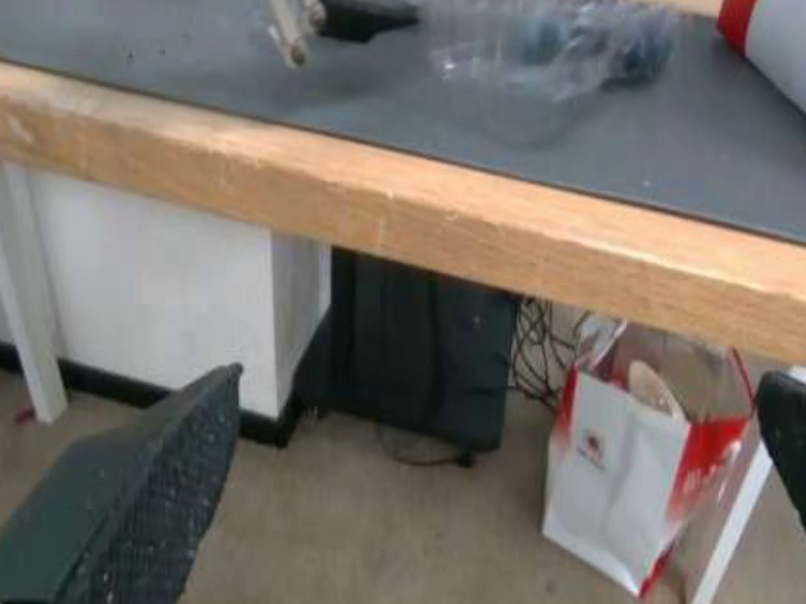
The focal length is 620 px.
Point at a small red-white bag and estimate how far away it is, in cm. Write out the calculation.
Pixel: (657, 404)
Edges: (554, 429), (723, 484)
Apparent span = √((723 - 554)² + (484 - 429)²) = 178 px
Physical span ≈ 30.5 cm
Distance = focal length · physical span / apparent span = 620 · 30.5 / 178 = 106.2 cm
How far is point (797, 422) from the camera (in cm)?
10.6
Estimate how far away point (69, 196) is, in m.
1.143
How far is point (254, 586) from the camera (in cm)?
110.0
